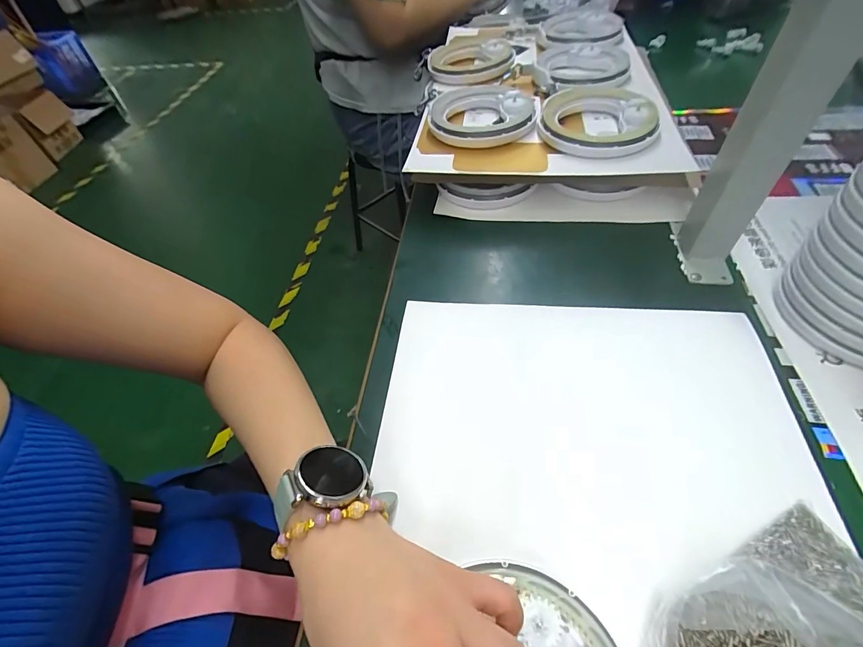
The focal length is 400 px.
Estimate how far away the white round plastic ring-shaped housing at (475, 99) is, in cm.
48.8
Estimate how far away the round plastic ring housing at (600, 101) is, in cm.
45.7
